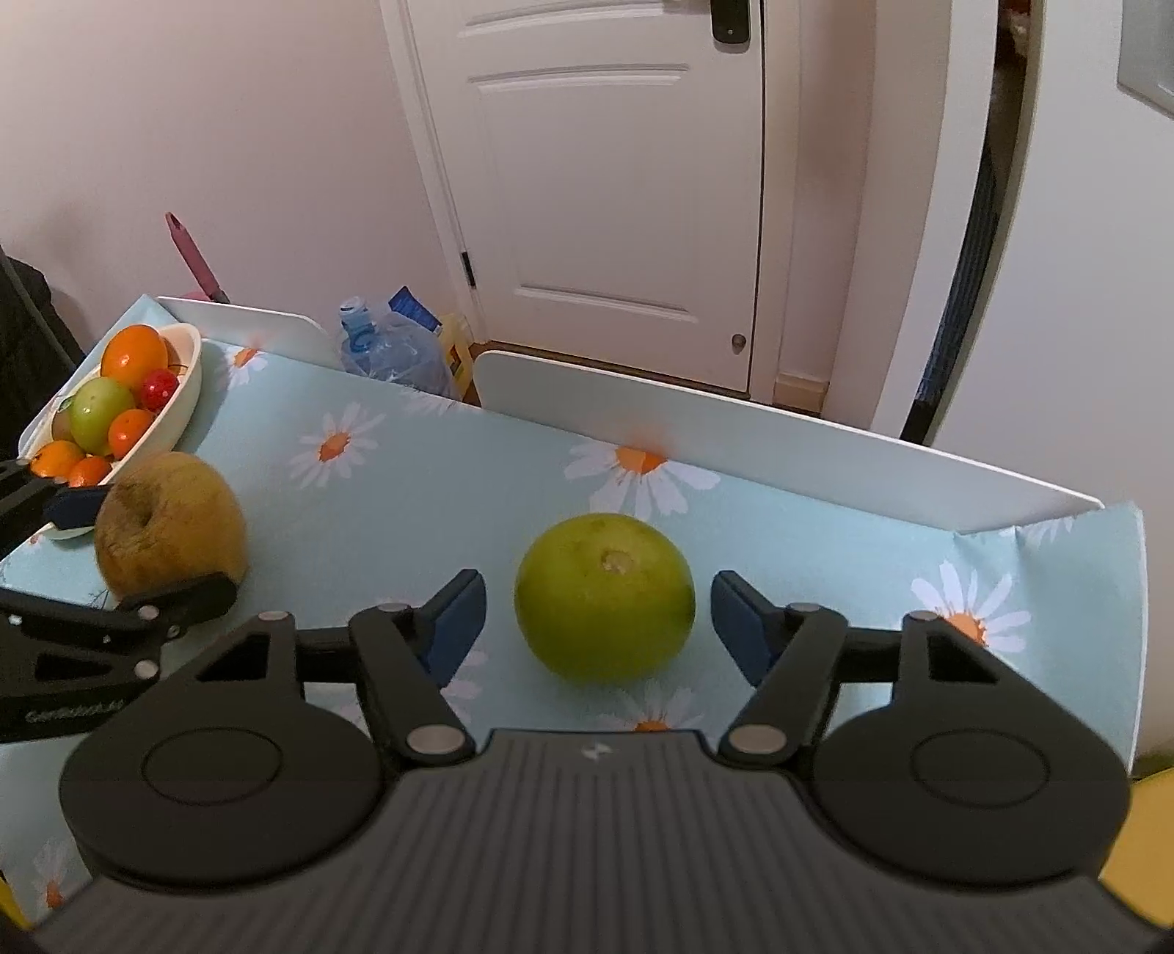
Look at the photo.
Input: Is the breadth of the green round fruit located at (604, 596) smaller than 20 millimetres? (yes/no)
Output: no
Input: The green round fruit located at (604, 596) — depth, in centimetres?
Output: It's about 12.2 centimetres away.
